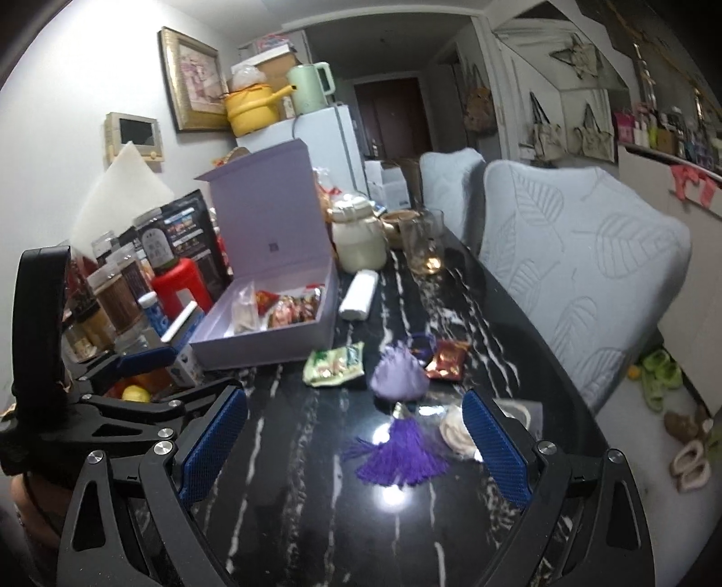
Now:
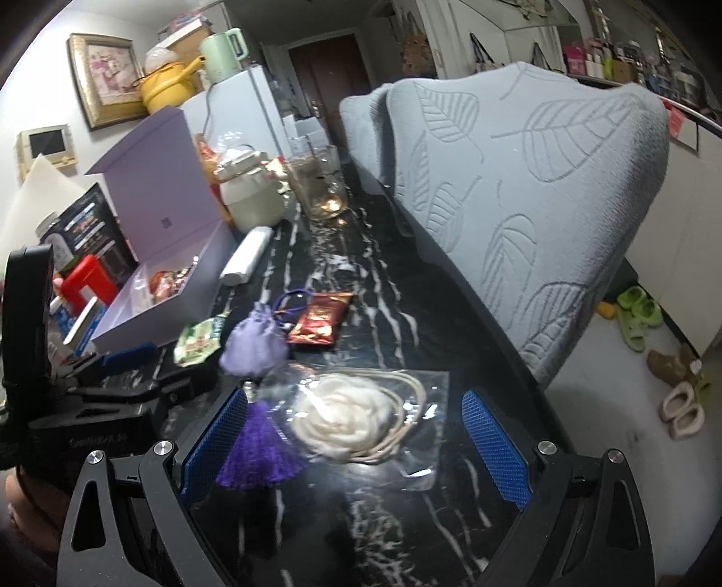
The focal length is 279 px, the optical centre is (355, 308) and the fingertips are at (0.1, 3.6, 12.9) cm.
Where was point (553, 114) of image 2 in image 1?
[620, 225]
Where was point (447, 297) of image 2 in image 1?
[535, 353]
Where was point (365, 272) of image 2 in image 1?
[474, 328]
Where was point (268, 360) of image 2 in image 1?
[418, 388]
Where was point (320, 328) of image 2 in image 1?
[450, 367]
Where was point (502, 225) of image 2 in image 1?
[572, 303]
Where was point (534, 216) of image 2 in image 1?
[597, 300]
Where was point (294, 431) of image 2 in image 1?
[445, 438]
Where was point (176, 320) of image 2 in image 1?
[306, 343]
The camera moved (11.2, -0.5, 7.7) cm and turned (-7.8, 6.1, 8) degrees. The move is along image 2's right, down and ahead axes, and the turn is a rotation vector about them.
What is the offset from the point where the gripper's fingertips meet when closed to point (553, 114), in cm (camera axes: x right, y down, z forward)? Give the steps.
In image 1: (620, 225)
Lens distortion: too large to triangulate
Depth ≈ 15.0 cm
Right of the camera ≈ 17.2 cm
Down from the camera ≈ -16.9 cm
From the fingertips = (right, down, depth) - fingertips = (17.2, -16.9, 15.0) - (0.1, 3.6, 12.9) = (17.1, -20.5, 2.1) cm
Is that point where the fingertips would close? no
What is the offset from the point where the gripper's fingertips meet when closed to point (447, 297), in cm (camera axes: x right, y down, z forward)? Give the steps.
In image 1: (535, 353)
Lens distortion: too large to triangulate
Depth ≈ 23.7 cm
Right of the camera ≈ 8.2 cm
Down from the camera ≈ -0.9 cm
From the fingertips = (right, down, depth) - fingertips = (8.2, -0.9, 23.7) - (0.1, 3.6, 12.9) = (8.1, -4.5, 10.8) cm
Is that point where the fingertips would close? no
